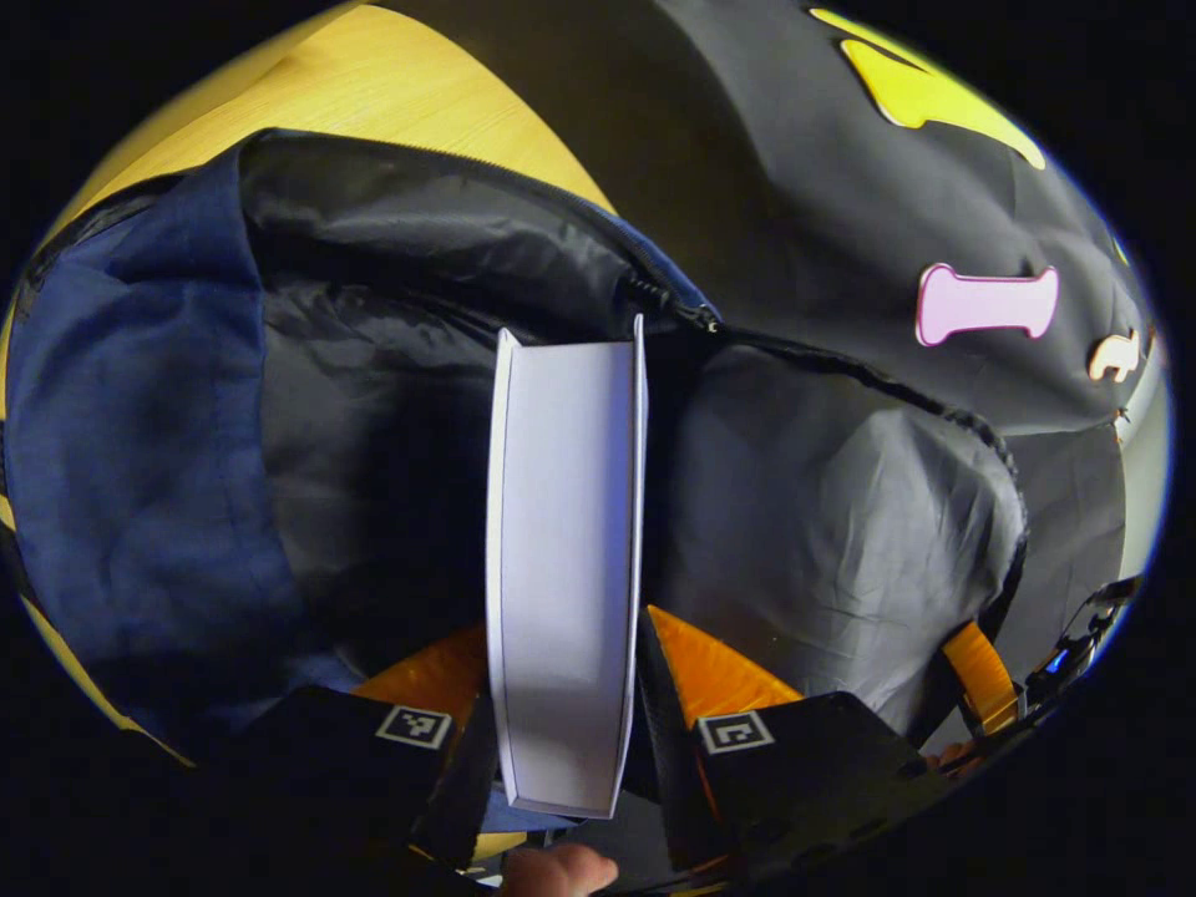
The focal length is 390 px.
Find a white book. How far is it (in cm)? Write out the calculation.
Pixel: (568, 437)
Edges: (486, 561), (639, 568)
Size in pixels = √((639 - 486)² + (568 - 561)²) = 153 px
True size ≈ 4.2 cm
Distance from the camera = focal length × true size / size in pixels = 390 × 4.2 / 153 = 10.7 cm
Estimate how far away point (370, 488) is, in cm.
15.1
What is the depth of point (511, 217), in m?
0.112
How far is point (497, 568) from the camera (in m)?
0.104
